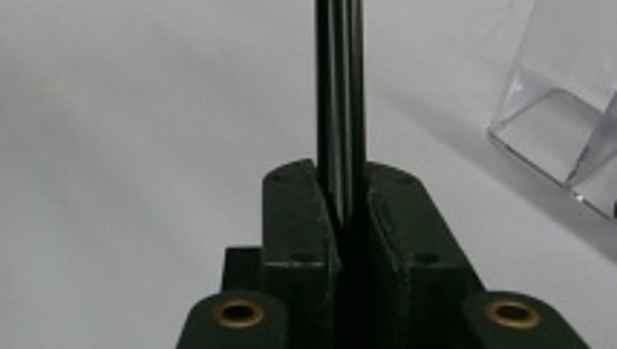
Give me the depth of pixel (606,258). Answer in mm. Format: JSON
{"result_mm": 239}
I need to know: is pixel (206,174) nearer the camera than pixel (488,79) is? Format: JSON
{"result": true}
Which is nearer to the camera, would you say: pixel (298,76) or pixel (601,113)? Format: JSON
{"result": "pixel (601,113)"}
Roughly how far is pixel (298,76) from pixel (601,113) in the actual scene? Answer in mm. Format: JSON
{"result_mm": 133}
